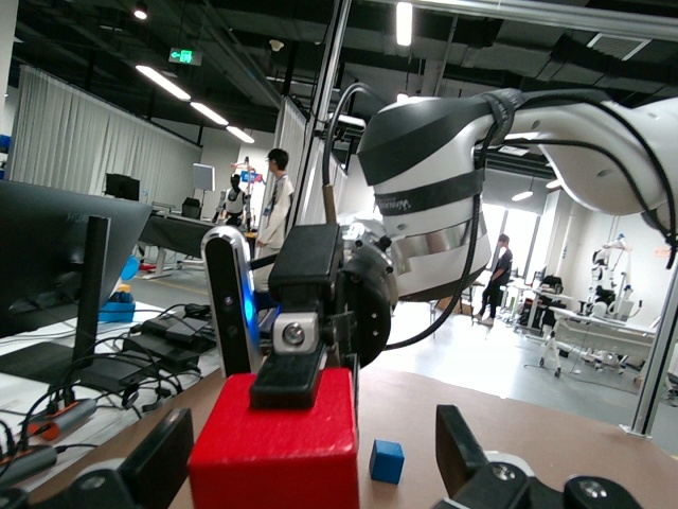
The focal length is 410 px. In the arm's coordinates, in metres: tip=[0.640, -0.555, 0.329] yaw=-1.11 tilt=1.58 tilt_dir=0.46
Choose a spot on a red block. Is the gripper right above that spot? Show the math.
Red block: pixel (255, 458)
Going straight down, the gripper lands at: (316, 414)
Error right in the picture ≈ -0.016 m
Error up in the picture ≈ -0.044 m
Picture right, in the arm's axes = (cos(yaw), sin(yaw)) = (cos(-1.11), sin(-1.11)) = (0.445, -0.896)
Picture up, in the arm's axes = (-sin(yaw), cos(yaw)) = (0.896, 0.445)
Move = error right × picture right + error up × picture up = -0.016 × (0.445, -0.896) + (-0.044) × (0.896, 0.445) = (-0.047, -0.005) m
Target = tip + move = (0.640, -0.555) + (-0.047, -0.005) = (0.593, -0.560) m
Distance to move = √((-0.047)² + (-0.005)²) = 0.047 m
Lined up (within 0.02 m)? 0.047 ≥ 0.02, so no
